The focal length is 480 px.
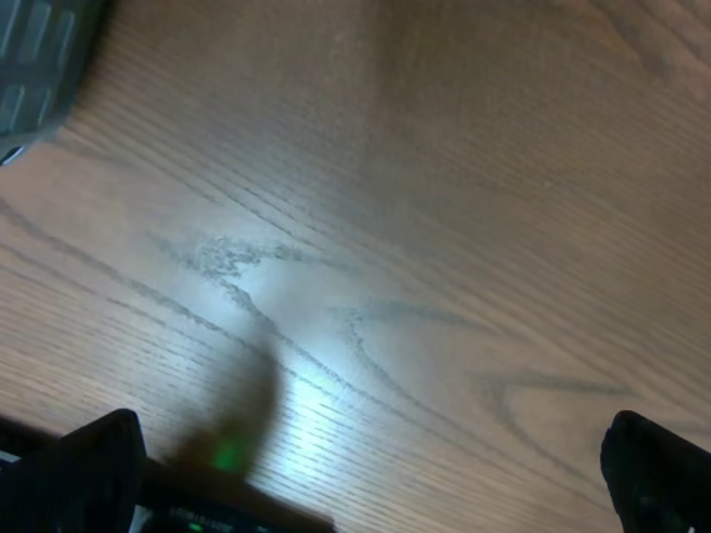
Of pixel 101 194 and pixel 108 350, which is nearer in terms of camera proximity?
pixel 101 194

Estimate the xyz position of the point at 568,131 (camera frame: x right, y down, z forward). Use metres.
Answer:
(0.128, -0.081, 0.284)

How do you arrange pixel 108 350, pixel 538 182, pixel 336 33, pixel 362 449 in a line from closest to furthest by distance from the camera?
pixel 336 33
pixel 538 182
pixel 108 350
pixel 362 449

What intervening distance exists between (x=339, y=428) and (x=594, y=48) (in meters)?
0.293

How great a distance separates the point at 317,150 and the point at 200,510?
26.6 cm

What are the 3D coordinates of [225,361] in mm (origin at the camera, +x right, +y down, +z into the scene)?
(-87, 65, 328)

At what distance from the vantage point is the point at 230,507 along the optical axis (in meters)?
0.362

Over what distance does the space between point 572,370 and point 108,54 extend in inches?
13.88

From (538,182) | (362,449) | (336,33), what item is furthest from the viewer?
(362,449)

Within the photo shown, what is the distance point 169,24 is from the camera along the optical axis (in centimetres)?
27.0

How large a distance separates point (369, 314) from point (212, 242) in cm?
11.0

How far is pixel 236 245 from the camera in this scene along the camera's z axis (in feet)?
1.002

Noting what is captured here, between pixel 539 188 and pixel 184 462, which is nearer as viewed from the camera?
pixel 539 188

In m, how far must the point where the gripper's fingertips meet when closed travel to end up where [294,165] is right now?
0.221

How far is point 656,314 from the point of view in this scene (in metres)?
0.317

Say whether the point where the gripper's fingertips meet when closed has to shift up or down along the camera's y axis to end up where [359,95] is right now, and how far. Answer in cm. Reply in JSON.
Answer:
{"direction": "up", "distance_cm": 13.3}

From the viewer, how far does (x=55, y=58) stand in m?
0.227

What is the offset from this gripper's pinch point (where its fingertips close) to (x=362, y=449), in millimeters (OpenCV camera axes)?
(3, 98, 252)

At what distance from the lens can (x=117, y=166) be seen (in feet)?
0.959

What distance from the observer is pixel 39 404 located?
0.339m

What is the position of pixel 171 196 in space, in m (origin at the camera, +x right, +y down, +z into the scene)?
(-0.112, -0.043, 0.297)

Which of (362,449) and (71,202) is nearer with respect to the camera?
(71,202)

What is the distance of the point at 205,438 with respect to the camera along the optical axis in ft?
1.133

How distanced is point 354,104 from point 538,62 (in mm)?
109

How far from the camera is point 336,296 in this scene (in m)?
0.314

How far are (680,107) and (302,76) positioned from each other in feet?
0.740

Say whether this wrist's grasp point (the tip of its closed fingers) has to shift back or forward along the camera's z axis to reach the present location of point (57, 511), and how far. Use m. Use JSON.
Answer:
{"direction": "back", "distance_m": 0.021}
